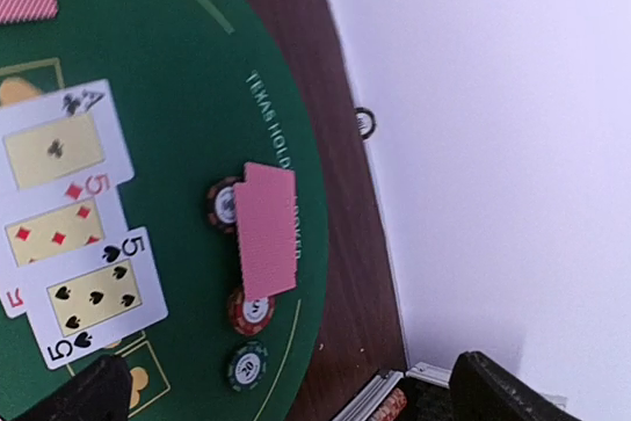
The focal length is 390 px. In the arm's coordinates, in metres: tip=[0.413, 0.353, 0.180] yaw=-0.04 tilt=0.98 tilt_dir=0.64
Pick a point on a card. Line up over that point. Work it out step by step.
Card: pixel (92, 295)
Spot straight below the gripper: (79, 297)
Error right in the picture ~ 0.009 m
Error up in the picture ~ 0.001 m
Picture right, in the arm's axes = (cos(yaw), sin(yaw)) = (cos(-0.04), sin(-0.04)) = (0.999, -0.040)
Picture up, in the arm's axes = (-sin(yaw), cos(yaw)) = (0.040, 0.999)
Move = error right * picture right + error up * picture up = 0.009 * (0.999, -0.040) + 0.001 * (0.040, 0.999) = (0.009, 0.001) m
Target = tip + move = (0.413, 0.353) + (0.009, 0.001) = (0.422, 0.354) m
Distance to move = sqrt(0.009**2 + 0.001**2) = 0.009 m
Lined up before the move (within 0.02 m)? 0.009 < 0.02, so yes
